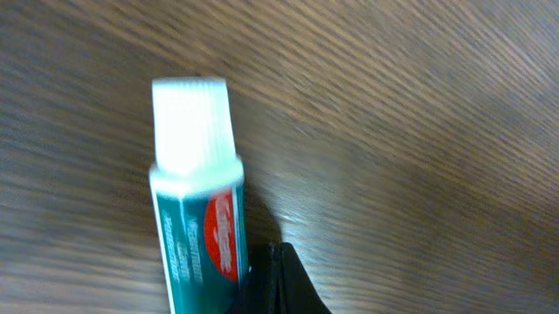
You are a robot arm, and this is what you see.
Question: I want to know how far the spot at [323, 167] is from the camera. Answer in inches.
Answer: 3.8 inches.

Question: Is the spot at [517, 105] nearer to the camera than the spot at [79, 253], or the other way round?
Answer: The spot at [79, 253].

Question: The spot at [504, 128] is how far from the camera? Answer in inches.
Answer: 4.9 inches.

Question: Camera-to-spot at [261, 124] range? Answer in inches.
Answer: 3.4 inches.

Question: Where along the depth axis is the spot at [15, 170], counting from the camera? Answer in inches.
Answer: 2.7 inches.

Question: How far back from the lens is the spot at [34, 161]? Answer in inches.
Answer: 2.7 inches.

